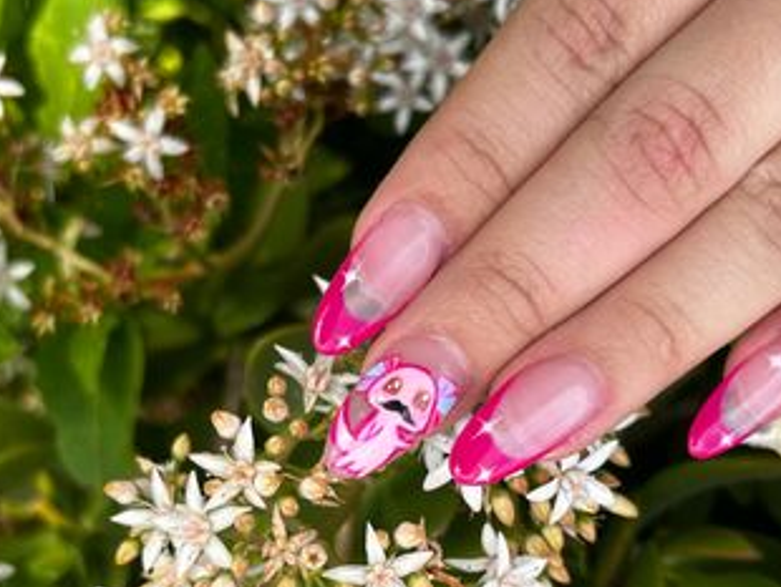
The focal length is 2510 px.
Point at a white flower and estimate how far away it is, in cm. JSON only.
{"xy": [507, 580], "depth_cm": 28.8}
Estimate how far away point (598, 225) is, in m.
0.267
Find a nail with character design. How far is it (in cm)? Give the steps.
Pixel: (394, 406)
Endpoints: (331, 469), (457, 348)
Size in pixels = √((457 − 331)² + (469 − 348)²) = 175 px
Real size ≈ 1.9 cm
Distance = focal length × real size / size in pixels = 2510 × 1.9 / 175 = 27.3 cm
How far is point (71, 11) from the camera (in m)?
0.333
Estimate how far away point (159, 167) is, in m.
0.317
